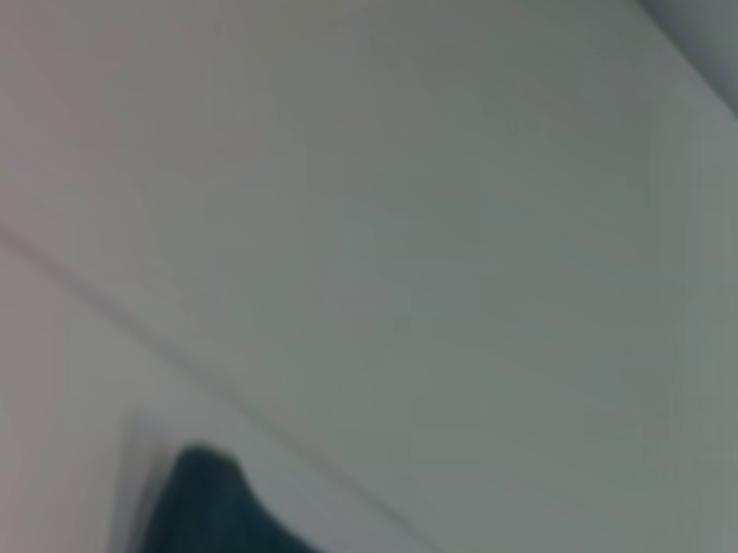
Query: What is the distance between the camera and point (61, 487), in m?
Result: 0.295 meters
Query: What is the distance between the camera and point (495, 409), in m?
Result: 0.449 meters
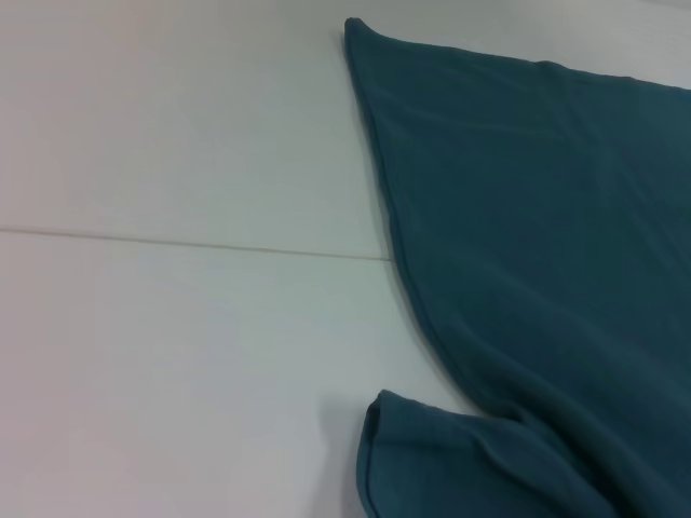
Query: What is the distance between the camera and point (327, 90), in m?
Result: 0.463 meters
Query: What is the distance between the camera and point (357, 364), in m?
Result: 0.270 meters
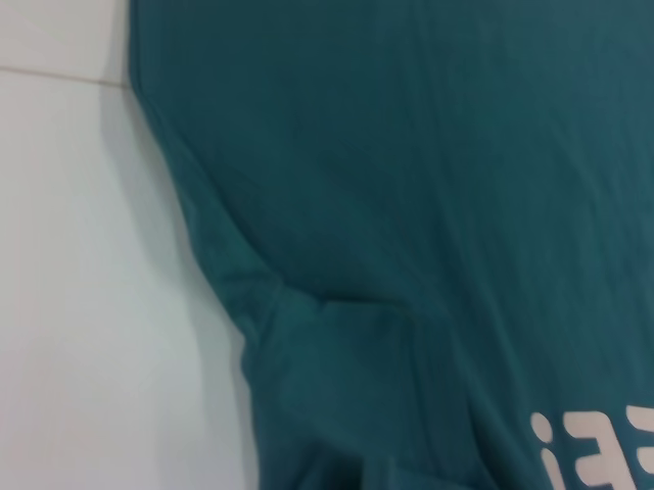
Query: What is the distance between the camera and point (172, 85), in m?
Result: 0.305 meters
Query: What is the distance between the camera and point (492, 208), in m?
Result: 0.350 meters
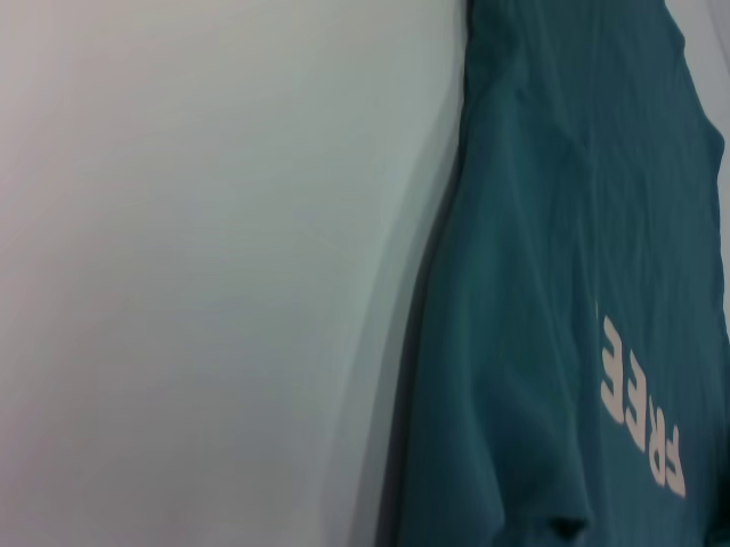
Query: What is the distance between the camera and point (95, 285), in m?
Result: 0.143 meters
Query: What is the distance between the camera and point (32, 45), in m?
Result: 0.140 meters
